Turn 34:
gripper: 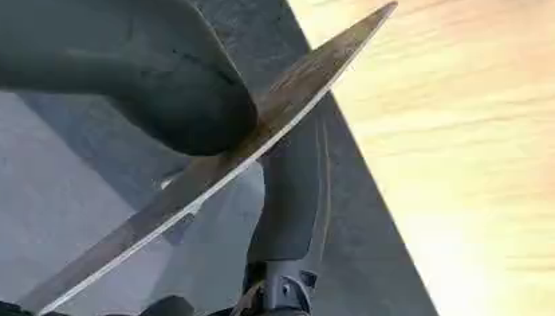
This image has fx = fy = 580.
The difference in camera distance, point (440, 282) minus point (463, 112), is 11.1 cm.
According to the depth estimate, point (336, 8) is 25.1 cm from the camera.
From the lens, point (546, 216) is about 32.5 cm away.
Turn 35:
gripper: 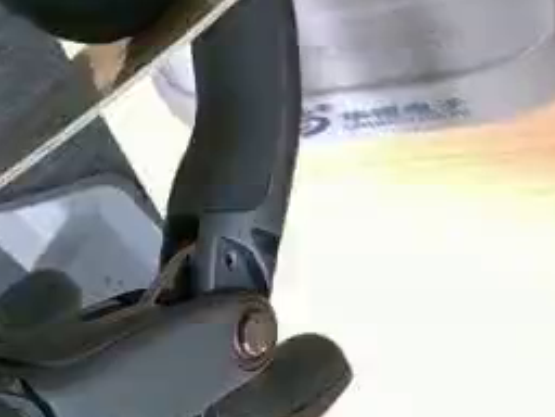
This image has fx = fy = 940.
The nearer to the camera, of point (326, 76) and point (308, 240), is point (326, 76).
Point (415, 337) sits 30.6 cm from the camera.
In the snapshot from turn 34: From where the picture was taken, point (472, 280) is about 38.3 cm away.
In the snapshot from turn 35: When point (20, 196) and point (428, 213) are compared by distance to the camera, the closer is point (428, 213).
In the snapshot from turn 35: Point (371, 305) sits 29.6 cm from the camera.
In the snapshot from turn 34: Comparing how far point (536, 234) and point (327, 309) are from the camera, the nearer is point (536, 234).
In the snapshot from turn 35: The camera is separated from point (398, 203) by 25.9 cm.
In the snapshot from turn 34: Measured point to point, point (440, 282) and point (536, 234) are 7.7 cm apart.
